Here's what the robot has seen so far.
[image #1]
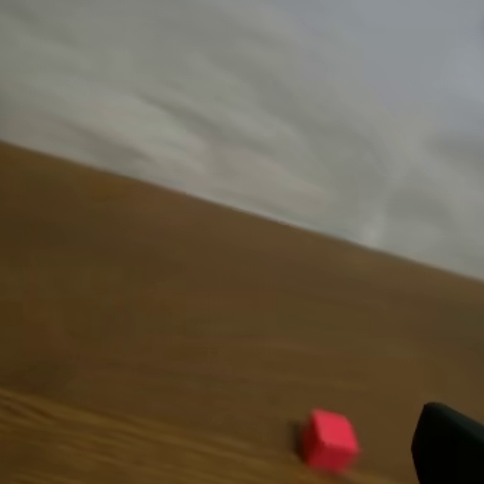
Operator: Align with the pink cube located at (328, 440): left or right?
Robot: Right
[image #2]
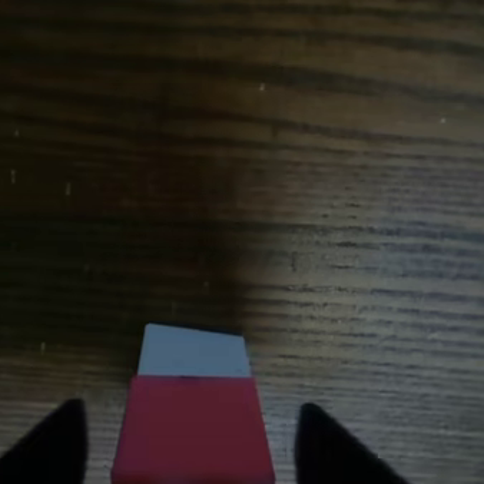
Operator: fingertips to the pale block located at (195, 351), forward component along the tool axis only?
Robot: ~2.0 centimetres
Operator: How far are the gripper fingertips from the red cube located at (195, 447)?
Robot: ~2.0 centimetres
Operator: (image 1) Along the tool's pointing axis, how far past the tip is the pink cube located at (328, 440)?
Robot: ~15.0 centimetres
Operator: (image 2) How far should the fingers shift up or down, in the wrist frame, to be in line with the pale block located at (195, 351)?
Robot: 0.5 centimetres up
